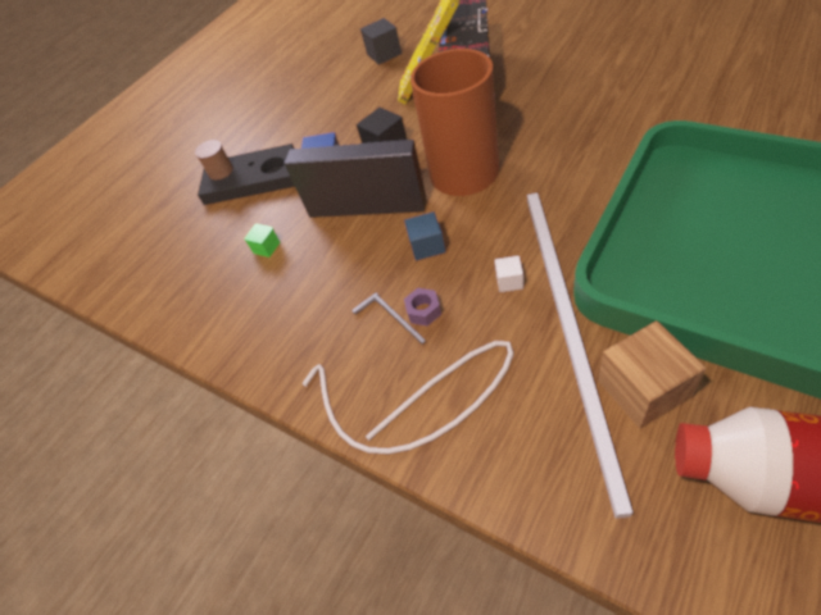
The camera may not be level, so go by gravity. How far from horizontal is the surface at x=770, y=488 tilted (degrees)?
53 degrees
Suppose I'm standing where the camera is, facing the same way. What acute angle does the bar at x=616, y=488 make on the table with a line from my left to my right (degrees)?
87 degrees
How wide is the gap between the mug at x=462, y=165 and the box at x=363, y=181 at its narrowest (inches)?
0.5 inches
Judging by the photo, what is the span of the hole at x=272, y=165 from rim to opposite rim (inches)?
1.1 inches
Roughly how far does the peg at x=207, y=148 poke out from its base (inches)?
1.2 inches
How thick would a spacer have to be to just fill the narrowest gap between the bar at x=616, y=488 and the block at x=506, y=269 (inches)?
0.8 inches
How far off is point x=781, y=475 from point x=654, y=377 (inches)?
3.1 inches
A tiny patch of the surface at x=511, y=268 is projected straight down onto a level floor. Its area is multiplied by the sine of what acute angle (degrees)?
89 degrees
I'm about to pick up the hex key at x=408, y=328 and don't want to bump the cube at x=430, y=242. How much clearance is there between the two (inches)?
1.8 inches
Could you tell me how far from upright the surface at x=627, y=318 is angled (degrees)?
1 degree
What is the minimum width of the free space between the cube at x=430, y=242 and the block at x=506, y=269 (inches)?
2.0 inches
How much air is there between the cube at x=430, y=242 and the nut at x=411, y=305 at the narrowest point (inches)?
1.6 inches
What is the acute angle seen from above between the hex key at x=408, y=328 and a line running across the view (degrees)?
51 degrees
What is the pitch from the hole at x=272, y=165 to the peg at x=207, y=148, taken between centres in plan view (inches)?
2.3 inches
